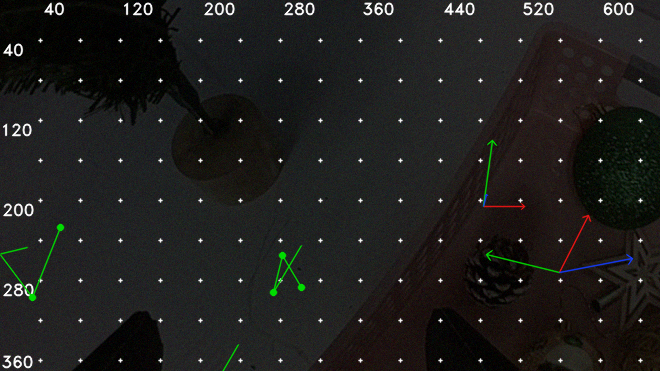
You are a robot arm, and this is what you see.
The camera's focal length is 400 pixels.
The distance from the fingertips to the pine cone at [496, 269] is 152 millimetres.
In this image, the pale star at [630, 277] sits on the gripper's right.
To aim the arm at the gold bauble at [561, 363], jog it 138 millimetres to the right and 86 millimetres down.
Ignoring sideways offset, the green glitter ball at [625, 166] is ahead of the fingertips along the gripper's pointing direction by 85 millimetres.
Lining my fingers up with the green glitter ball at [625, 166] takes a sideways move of 189 millimetres to the right.
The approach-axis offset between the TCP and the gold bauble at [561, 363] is 21 millimetres.
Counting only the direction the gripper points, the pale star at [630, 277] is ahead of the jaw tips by 63 millimetres.
